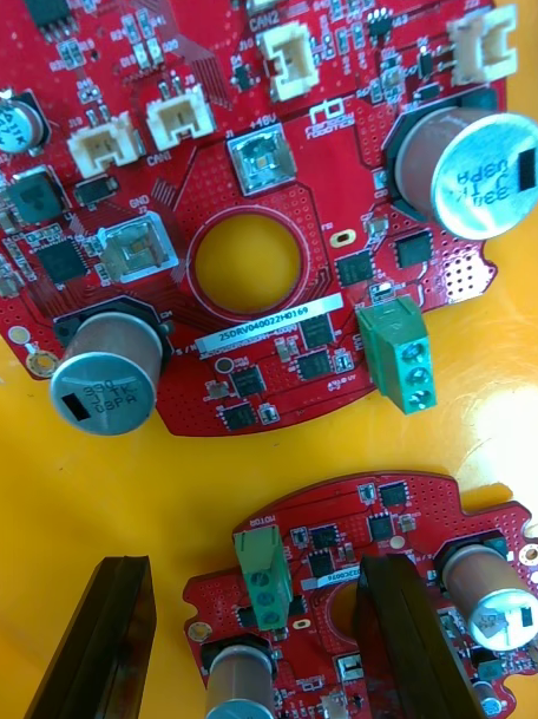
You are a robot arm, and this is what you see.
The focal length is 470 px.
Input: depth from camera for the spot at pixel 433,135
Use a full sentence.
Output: The camera sees the spot at pixel 433,135 at a depth of 6.2 cm.
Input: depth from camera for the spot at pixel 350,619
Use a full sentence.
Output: The camera sees the spot at pixel 350,619 at a depth of 11.8 cm.
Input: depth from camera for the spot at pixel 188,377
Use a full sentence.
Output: The camera sees the spot at pixel 188,377 at a depth of 9.0 cm.
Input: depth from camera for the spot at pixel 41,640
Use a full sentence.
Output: The camera sees the spot at pixel 41,640 at a depth of 12.4 cm.
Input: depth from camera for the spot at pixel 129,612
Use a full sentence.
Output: The camera sees the spot at pixel 129,612 at a depth of 8.3 cm.
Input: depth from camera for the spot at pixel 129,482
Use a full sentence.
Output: The camera sees the spot at pixel 129,482 at a depth of 10.6 cm.
